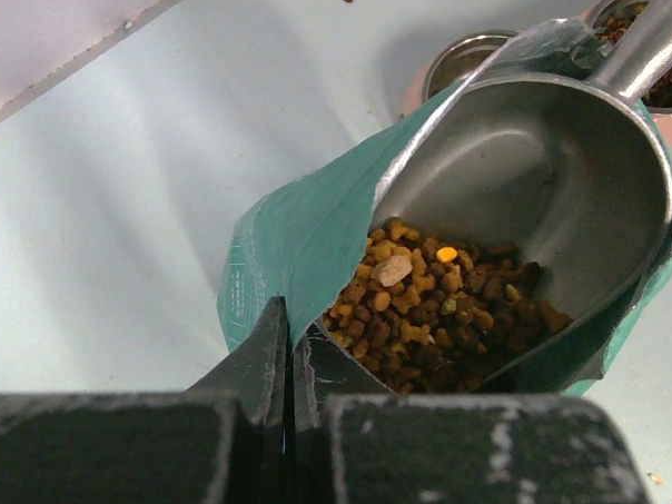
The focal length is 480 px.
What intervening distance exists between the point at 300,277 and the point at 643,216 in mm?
103

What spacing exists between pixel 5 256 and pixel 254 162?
305mm

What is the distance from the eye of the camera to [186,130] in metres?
0.525

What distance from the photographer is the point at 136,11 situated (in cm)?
55.5

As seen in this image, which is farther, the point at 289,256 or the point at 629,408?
the point at 629,408

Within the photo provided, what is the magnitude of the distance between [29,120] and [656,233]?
0.627 meters

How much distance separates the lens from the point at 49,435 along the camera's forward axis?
1.22 inches

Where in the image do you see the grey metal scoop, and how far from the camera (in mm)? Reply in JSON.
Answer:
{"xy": [549, 169], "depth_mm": 166}

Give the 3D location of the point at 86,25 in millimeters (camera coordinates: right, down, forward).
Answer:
(-294, -267, 534)

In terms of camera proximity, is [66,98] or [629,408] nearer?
[629,408]

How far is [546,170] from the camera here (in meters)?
0.167

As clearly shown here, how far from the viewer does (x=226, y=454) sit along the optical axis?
0.115 feet

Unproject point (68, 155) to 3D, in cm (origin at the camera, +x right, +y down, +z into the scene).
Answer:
(-31.1, -11.2, 52.9)

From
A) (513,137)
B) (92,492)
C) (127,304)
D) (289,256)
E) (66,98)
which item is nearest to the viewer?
(92,492)

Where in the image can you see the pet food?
(431, 303)

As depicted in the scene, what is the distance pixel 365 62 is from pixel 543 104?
40.7 cm

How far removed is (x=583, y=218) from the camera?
167 mm

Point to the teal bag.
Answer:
(296, 230)

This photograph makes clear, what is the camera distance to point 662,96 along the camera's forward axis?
473mm

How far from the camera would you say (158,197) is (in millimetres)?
513
